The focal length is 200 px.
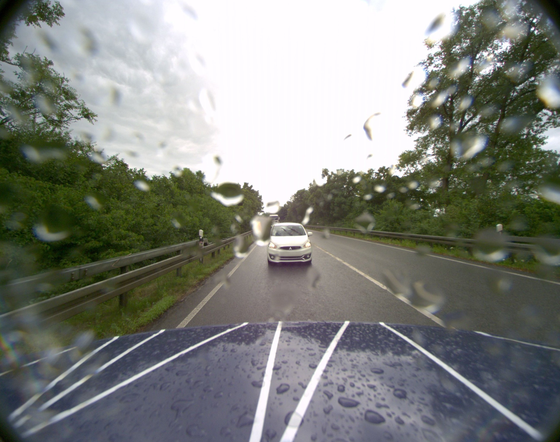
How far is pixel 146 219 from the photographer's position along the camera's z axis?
6.92 m

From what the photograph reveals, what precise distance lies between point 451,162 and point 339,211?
16.4m

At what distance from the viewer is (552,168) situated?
1629 cm

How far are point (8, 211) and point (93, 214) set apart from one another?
1136 millimetres

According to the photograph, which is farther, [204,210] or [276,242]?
[204,210]

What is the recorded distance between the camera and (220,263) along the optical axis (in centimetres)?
782

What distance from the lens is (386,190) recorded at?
2063cm

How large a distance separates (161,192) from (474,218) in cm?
1676

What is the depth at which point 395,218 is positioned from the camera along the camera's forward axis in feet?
50.0

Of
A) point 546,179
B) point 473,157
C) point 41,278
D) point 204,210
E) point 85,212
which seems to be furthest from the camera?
point 473,157

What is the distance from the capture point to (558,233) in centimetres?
643

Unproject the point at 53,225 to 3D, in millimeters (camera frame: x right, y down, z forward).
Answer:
(-5080, 56, 4388)

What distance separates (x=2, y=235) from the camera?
2.87 meters

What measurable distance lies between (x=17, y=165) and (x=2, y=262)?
11.1 ft

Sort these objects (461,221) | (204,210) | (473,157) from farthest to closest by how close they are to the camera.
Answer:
(473,157)
(204,210)
(461,221)

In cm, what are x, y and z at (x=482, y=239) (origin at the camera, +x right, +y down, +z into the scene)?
(909, 73, 887)

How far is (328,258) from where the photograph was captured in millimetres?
8612

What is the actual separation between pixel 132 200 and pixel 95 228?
12.1 feet

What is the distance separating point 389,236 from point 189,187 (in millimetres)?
16231

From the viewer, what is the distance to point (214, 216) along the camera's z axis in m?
12.8

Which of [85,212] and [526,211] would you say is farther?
[526,211]

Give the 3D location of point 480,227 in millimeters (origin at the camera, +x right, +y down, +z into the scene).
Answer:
(9058, 182, 8935)

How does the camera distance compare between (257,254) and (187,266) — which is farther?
(257,254)
